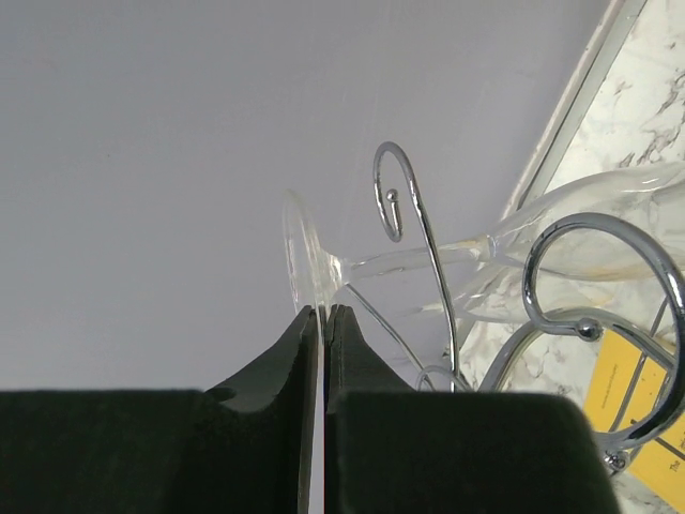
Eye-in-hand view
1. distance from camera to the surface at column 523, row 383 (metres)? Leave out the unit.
0.589
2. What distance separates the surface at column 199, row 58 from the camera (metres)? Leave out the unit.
0.336
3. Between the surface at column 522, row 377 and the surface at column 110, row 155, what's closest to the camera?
surface at column 110, row 155
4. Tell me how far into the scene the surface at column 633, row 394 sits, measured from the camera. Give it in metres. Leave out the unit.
0.423
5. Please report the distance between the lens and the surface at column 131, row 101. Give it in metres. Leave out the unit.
0.339
